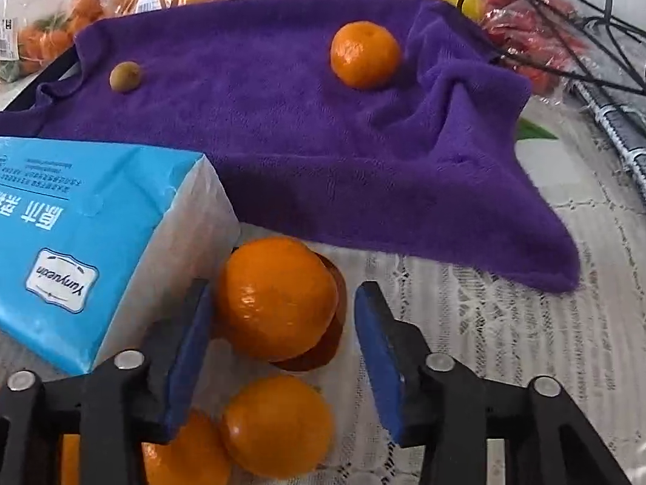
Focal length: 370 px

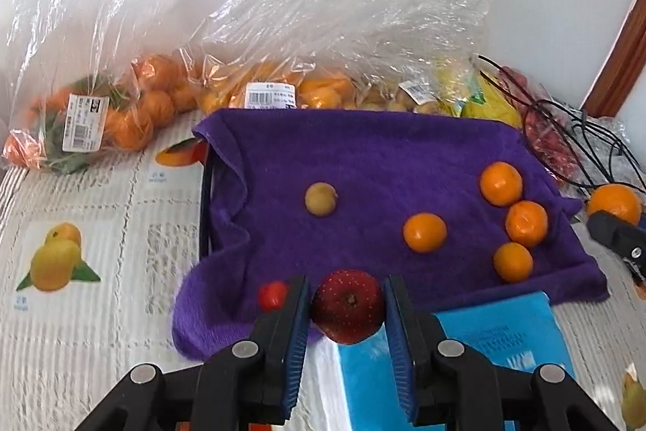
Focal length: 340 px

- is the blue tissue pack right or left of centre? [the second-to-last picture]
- Left.
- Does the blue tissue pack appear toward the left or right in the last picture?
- Right.
